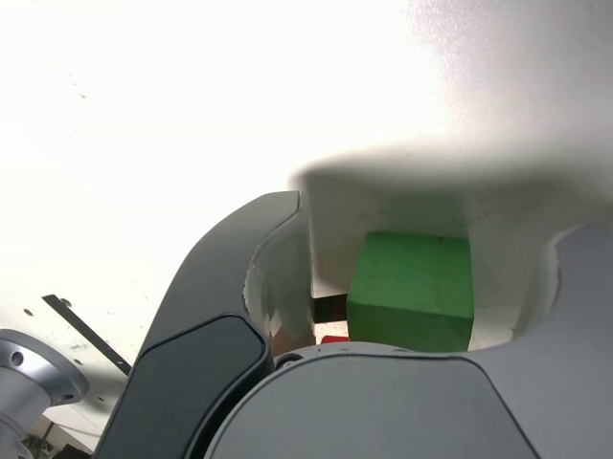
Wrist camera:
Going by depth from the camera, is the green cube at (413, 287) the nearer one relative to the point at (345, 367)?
No.
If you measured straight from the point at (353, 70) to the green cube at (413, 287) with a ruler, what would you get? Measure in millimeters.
74 millimeters.
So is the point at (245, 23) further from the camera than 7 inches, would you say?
No.
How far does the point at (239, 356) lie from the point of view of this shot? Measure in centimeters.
6.6 centimeters.
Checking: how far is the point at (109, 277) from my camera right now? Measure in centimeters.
23.9 centimeters.
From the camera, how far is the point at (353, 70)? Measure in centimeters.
11.8 centimeters.
